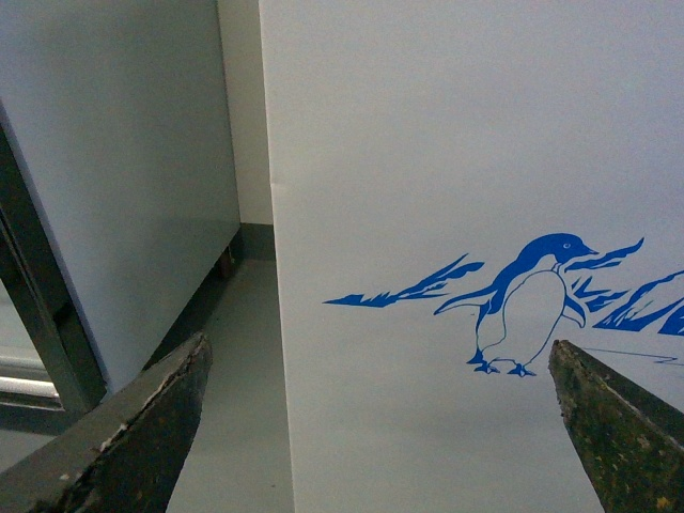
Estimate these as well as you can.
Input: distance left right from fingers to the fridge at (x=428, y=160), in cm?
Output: 4.5 cm right
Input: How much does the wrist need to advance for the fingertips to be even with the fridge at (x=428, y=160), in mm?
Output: about 186 mm
